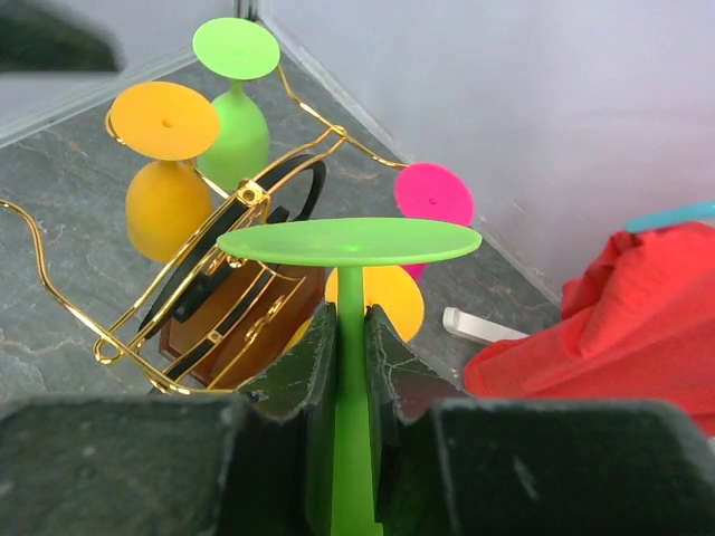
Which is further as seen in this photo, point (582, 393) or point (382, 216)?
point (382, 216)

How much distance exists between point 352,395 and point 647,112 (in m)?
0.485

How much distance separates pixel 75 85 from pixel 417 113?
511 mm

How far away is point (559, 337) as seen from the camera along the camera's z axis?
0.398 m

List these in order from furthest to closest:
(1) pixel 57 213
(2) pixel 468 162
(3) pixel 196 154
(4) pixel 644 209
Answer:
(2) pixel 468 162, (1) pixel 57 213, (4) pixel 644 209, (3) pixel 196 154

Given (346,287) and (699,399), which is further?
(699,399)

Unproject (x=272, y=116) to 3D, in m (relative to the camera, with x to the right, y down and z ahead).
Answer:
(-0.137, -0.246, 0.700)

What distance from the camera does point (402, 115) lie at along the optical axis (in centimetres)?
68.5

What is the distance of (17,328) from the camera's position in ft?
1.598

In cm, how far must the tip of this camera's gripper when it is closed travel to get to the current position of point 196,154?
23.2

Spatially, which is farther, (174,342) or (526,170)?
(526,170)

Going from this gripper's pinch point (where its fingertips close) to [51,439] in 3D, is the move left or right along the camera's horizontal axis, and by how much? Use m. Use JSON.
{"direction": "left", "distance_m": 0.021}

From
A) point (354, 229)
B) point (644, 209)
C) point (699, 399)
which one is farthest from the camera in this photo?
point (644, 209)

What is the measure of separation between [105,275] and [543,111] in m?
0.571

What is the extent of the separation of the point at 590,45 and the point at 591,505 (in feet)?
1.759

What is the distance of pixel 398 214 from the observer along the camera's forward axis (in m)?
0.683

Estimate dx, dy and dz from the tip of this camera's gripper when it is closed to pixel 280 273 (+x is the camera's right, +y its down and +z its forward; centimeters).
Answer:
(-9.6, -1.2, 41.1)

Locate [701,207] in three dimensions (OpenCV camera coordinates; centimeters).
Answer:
(22.1, -4.0, 27.7)

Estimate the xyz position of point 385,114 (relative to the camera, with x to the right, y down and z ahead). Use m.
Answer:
(0.047, -0.252, 0.709)

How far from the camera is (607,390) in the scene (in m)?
0.443

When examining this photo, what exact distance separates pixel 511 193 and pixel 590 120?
0.155 meters

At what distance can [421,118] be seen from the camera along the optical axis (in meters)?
0.660

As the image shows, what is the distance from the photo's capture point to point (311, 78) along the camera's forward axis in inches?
29.80

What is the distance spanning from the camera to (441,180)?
0.396 meters

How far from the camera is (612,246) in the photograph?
0.352m

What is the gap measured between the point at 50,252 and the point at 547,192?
64.0cm

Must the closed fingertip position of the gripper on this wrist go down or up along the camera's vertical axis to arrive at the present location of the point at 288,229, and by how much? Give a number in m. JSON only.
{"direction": "up", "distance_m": 0.030}
